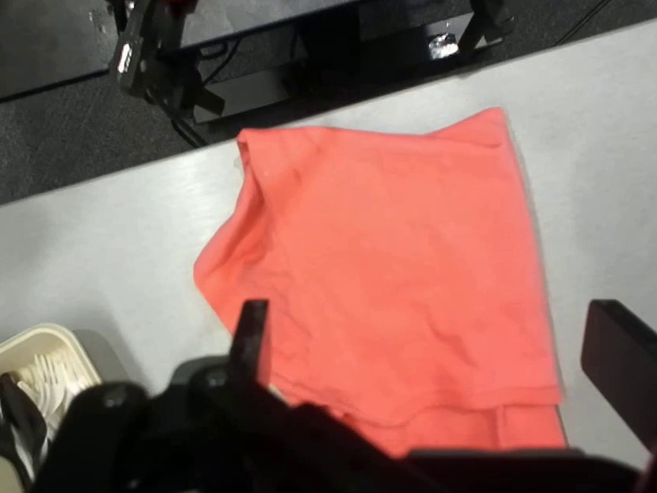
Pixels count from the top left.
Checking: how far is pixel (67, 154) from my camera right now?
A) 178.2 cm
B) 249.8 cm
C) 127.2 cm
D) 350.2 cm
C) 127.2 cm
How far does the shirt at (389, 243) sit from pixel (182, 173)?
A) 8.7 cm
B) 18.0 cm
B) 18.0 cm
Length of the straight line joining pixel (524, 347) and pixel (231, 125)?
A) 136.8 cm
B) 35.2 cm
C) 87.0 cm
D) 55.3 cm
C) 87.0 cm
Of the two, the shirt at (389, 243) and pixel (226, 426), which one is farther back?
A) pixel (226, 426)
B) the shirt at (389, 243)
B) the shirt at (389, 243)
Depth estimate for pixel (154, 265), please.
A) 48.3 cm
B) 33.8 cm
A) 48.3 cm
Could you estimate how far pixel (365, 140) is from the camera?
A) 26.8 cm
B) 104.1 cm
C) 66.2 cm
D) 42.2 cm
D) 42.2 cm
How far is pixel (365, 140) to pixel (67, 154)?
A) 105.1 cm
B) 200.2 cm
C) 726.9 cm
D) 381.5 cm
A) 105.1 cm
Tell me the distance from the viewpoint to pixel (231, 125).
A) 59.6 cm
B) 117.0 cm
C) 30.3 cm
B) 117.0 cm
